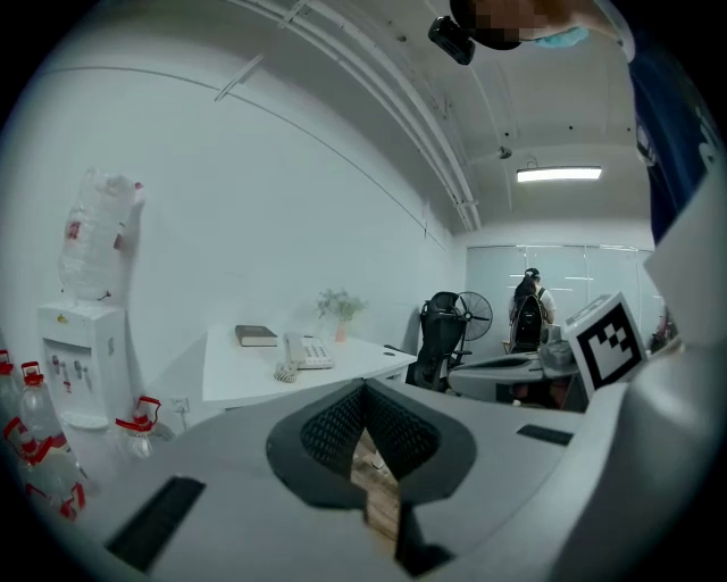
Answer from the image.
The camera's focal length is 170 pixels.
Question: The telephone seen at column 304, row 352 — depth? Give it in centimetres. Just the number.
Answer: 54

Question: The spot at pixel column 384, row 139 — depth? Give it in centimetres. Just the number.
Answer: 156

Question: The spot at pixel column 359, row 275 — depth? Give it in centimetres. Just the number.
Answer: 137

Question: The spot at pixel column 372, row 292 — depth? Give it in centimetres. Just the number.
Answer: 149

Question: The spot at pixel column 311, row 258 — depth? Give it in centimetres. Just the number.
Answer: 106

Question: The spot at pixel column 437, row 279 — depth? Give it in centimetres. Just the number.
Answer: 258

